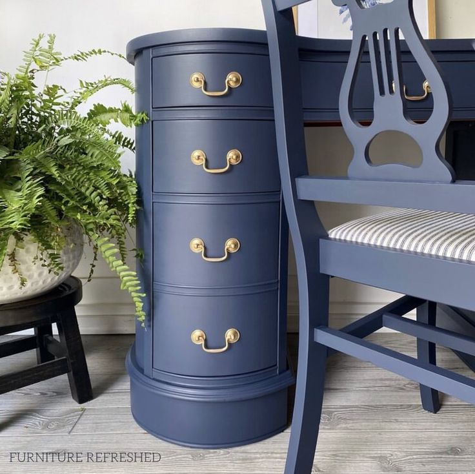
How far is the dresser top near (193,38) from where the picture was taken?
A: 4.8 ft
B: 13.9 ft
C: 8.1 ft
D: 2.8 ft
A
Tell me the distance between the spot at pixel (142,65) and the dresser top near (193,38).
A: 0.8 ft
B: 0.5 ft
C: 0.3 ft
B
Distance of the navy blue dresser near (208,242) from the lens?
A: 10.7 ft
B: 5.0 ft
B
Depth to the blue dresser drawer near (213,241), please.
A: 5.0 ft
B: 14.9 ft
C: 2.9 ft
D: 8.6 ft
A
